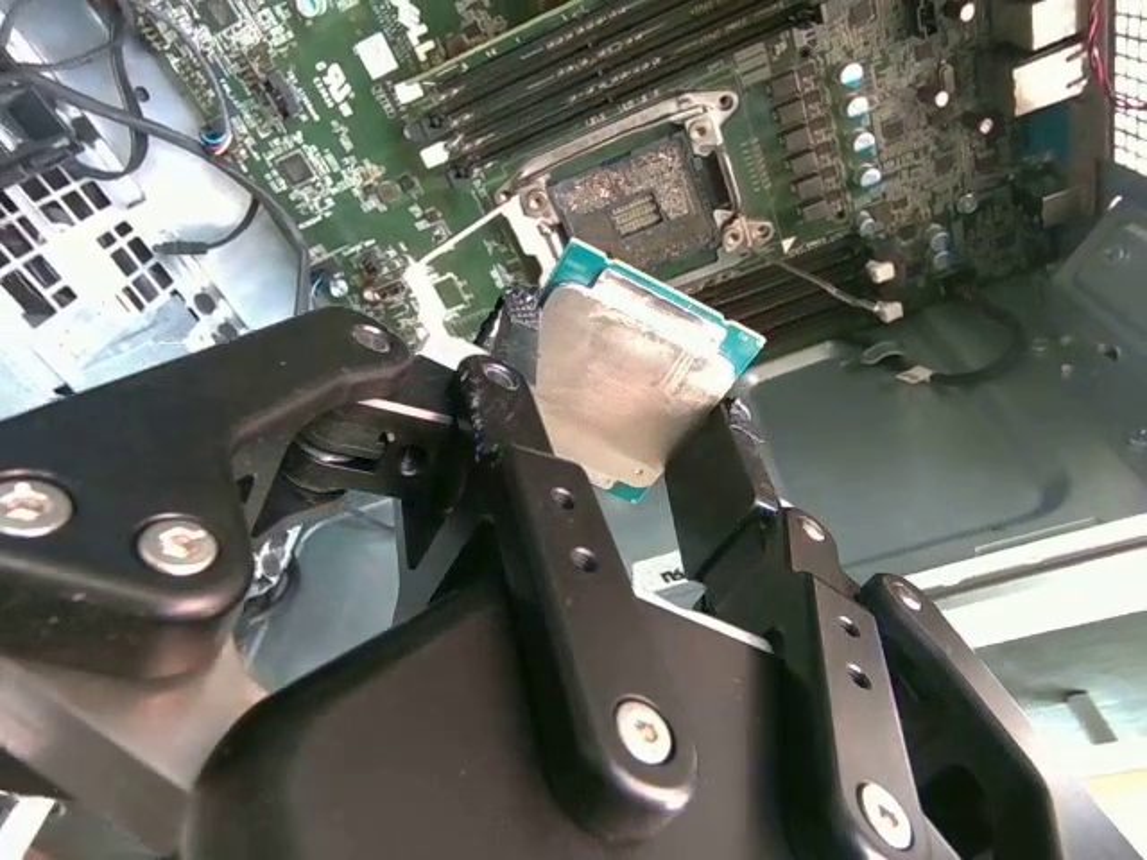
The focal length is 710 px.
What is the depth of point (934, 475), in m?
0.254
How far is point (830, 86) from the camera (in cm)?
26.7
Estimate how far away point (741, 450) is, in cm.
13.6
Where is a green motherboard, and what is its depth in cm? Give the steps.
Position in the image: (703, 138)
Edges: (244, 170), (1029, 170)
Span in pixels = 1029 - 244 = 785 px
Real span ~ 31.8 cm
Depth = focal length * real span / span in pixels = 710 * 31.8 / 785 = 28.8 cm
